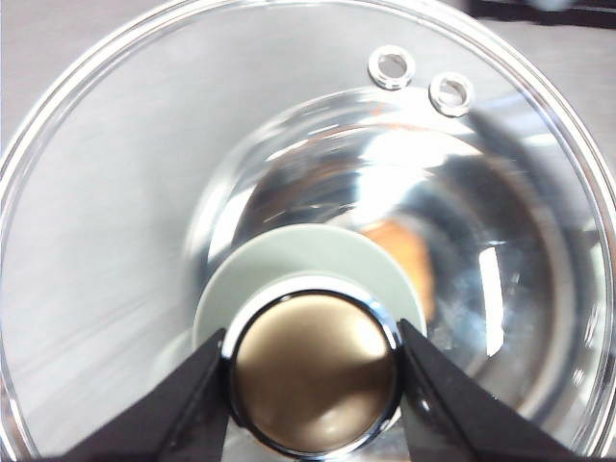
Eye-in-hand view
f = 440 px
The estimated depth of pixel (561, 58) from the camera is 43 cm.
When pixel (316, 410) and pixel (218, 29) are compared by camera distance, the farther is pixel (218, 29).
Between pixel (597, 437) and pixel (171, 244), the one that comes first in depth is pixel (597, 437).
